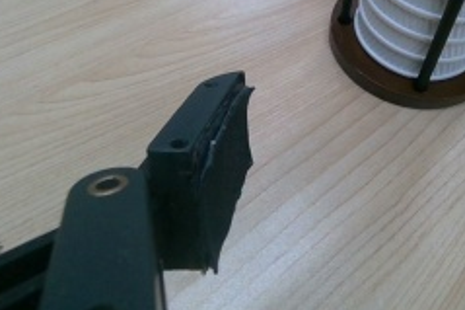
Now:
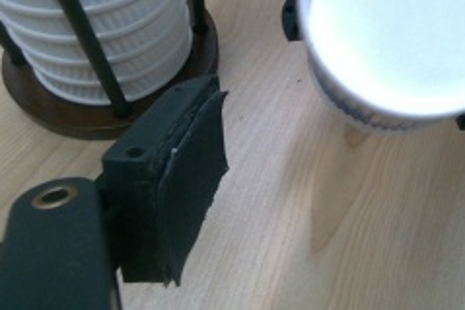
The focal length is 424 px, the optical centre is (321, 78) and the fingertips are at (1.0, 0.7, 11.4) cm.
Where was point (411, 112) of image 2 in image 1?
out of view
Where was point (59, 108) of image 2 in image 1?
[368, 66]
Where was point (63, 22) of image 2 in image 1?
[440, 1]
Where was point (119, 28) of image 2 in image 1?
out of view
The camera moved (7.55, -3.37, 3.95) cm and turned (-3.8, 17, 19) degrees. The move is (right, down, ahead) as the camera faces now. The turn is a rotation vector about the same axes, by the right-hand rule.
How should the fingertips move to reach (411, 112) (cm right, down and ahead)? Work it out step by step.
Match in image 1: out of view, so can't triangulate
Estimated depth ~ 10.2 cm
Right of the camera = (x - centre x) * depth / focal length = (411 - 321) * 10.2 / 424 = 2.2 cm
Down from the camera = (y - centre y) * depth / focal length = (112 - 78) * 10.2 / 424 = 0.8 cm
Offset = (right, down, depth) - fingertips = (2.2, 0.8, 10.2) - (1.0, 0.7, 11.4) = (1.2, 0.1, -1.2) cm
Between the fingers? yes
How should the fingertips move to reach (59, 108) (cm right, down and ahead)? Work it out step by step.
Match in image 1: (368, 66)
Lens distortion: small
Corrected for the turn = (368, 66) rotated by (3.8, -17, -19) degrees = (232, 44)
Shift in x = 232 - 59 = 173 px
Pixels from centre = 232 - 321 = -89 px
Depth = (focal length * move right - pixels from centre * move ahead) / shift = (424 * 7.55 - (-89) * 3.95) / 173 = (3201.2 - (-351.55)) / 173 = 3552.75 / 173 = 20.5 cm
Right of the camera = (x - centre x) * depth / focal length = (59 - 321) * 20.5 / 424 = -12.7 cm
Down from the camera = (y - centre y) * depth / focal length = (108 - 78) * 20.5 / 424 = 1.5 cm
Offset = (right, down, depth) - fingertips = (-12.7, 1.5, 20.5) - (1.0, 0.7, 11.4) = (-13.7, 0.8, 9.1) cm
Between the fingers? no
